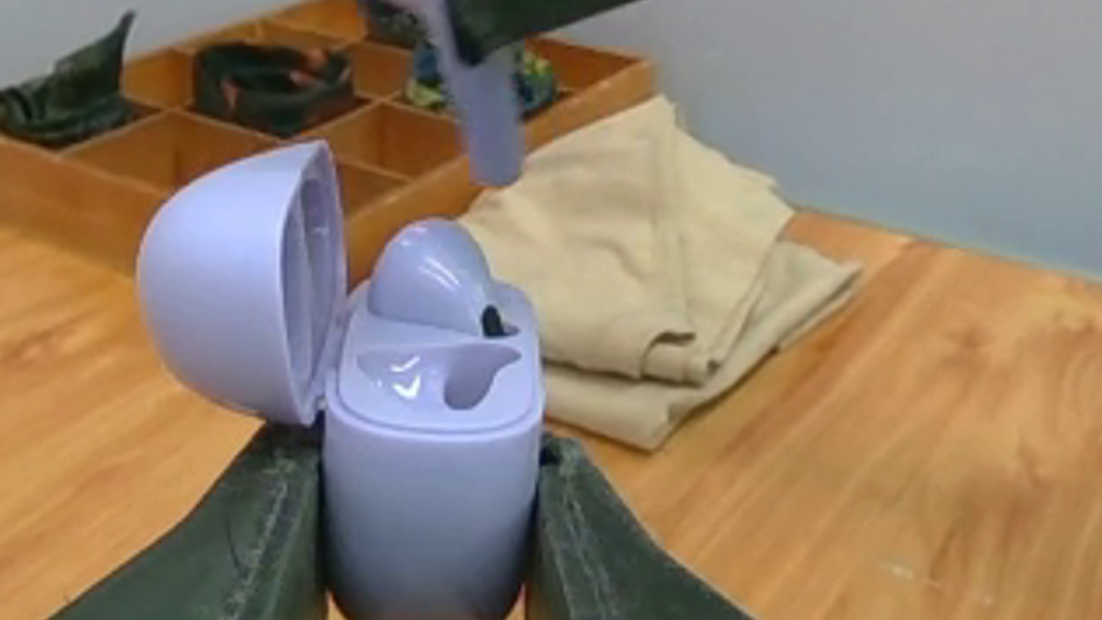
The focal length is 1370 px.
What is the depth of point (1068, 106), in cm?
76.7
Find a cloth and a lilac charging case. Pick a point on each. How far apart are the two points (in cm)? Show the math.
Cloth: at (648, 253), depth ≈ 64.6 cm
Lilac charging case: at (425, 408), depth ≈ 12.0 cm
Difference in the image plane ≈ 10.5 cm
Depth difference = 64.6 − 12.0 = 52.6 cm
Total distance = √(difference in the image plane² + depth difference²) = √(10.5² + 52.6²) = 53.6 cm
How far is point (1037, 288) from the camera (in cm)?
69.4
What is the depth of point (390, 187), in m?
0.695
